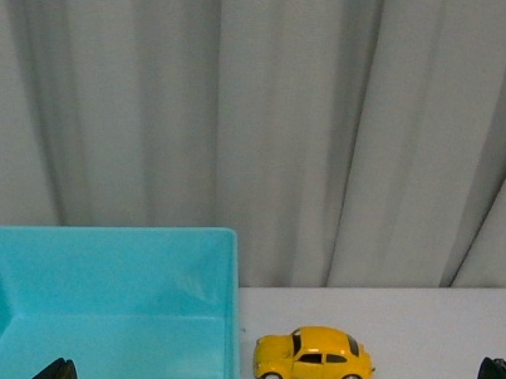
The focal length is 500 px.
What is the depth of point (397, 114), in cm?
44.7
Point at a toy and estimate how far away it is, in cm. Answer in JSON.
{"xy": [317, 355], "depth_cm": 42.8}
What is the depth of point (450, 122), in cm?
45.2
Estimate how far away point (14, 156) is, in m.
0.47
